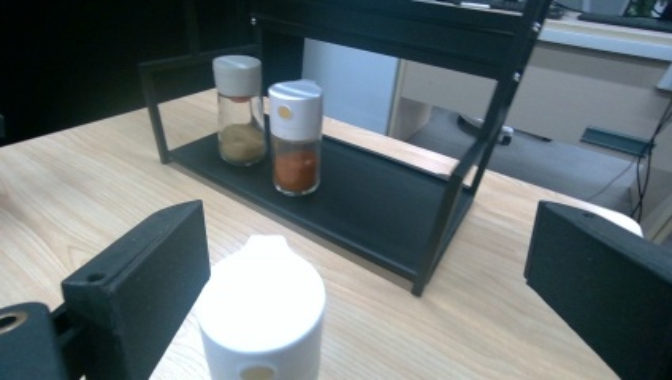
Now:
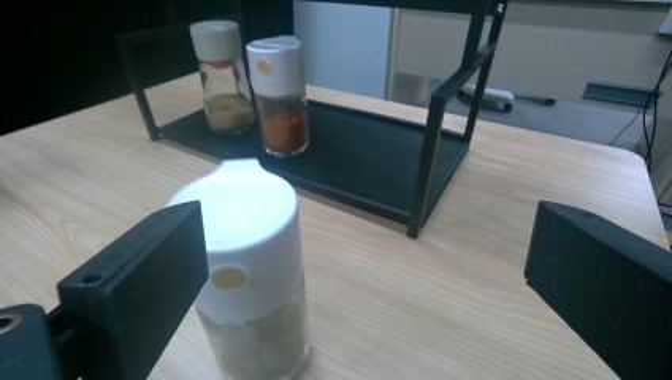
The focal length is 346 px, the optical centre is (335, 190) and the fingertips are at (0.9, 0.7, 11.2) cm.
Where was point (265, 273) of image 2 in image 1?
[291, 367]
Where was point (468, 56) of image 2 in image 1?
[487, 125]
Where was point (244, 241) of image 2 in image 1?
[276, 342]
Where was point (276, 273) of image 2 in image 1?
[301, 366]
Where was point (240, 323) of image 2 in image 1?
out of view
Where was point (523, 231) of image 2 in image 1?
[522, 297]
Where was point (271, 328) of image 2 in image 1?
out of view
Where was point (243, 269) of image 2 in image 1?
[271, 367]
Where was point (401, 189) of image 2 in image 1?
[410, 245]
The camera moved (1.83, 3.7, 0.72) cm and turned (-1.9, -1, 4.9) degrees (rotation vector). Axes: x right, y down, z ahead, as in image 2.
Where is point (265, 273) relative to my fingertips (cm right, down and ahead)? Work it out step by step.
In image 1: (291, 367)
Lens distortion: small
Corrected for the turn = (291, 367) rotated by (1.9, 1, -4.9) degrees = (312, 355)
Shift in y = 355 - 273 = 82 px
Pixels from centre = 355 - 190 = 165 px
Depth = (focal length × move down - pixels from centre × move ahead) / shift = (346 × 3.7 - 165 × 0.72) / 82 = (1280.2 - 118.8) / 82 = 1161.4 / 82 = 14.2 cm
Right of the camera = (x - centre x) × depth / focal length = (265 - 335) × 14.2 / 346 = -2.9 cm
Down from the camera = (y - centre y) × depth / focal length = (273 - 190) × 14.2 / 346 = 3.4 cm
Offset = (right, down, depth) - fingertips = (-2.9, 3.4, 14.2) - (0.9, 0.7, 11.2) = (-3.8, 2.7, 3.0) cm
Is that point where the fingertips would close? no
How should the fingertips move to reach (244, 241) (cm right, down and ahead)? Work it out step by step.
In image 1: (276, 342)
Lens distortion: small
Corrected for the turn = (276, 342) rotated by (1.9, 1, -4.9) degrees = (295, 332)
Shift in y = 332 - 241 = 91 px
Pixels from centre = 332 - 190 = 142 px
Depth = (focal length × move down - pixels from centre × move ahead) / shift = (346 × 3.7 - 142 × 0.72) / 91 = (1280.2 - 102.24) / 91 = 1177.96 / 91 = 12.9 cm
Right of the camera = (x - centre x) × depth / focal length = (244 - 335) × 12.9 / 346 = -3.4 cm
Down from the camera = (y - centre y) × depth / focal length = (241 - 190) × 12.9 / 346 = 1.9 cm
Offset = (right, down, depth) - fingertips = (-3.4, 1.9, 12.9) - (0.9, 0.7, 11.2) = (-4.3, 1.2, 1.7) cm
Is that point where the fingertips would close? maybe
